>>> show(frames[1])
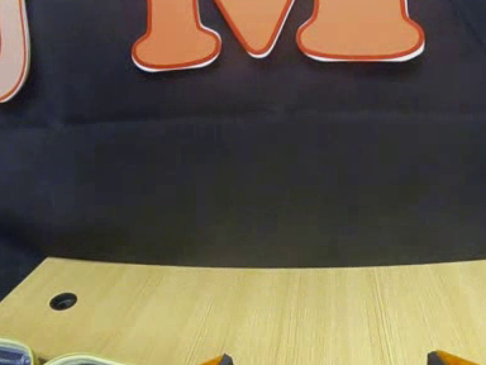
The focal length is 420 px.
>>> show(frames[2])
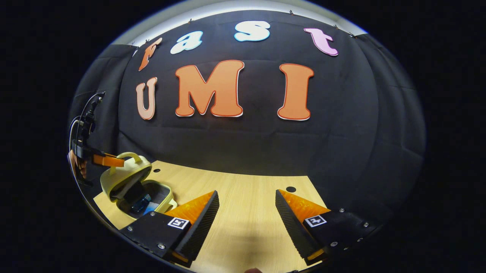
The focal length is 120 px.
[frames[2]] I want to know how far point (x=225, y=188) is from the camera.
0.56m

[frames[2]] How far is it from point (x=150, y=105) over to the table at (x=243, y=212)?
0.82m

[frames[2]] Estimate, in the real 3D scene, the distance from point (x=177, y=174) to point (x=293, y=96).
0.79m

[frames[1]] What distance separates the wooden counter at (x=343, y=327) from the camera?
0.52m

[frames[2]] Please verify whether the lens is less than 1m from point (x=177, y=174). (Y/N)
Y

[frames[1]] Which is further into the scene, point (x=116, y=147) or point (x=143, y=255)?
point (x=143, y=255)

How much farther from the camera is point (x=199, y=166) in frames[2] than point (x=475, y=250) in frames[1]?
0.13m

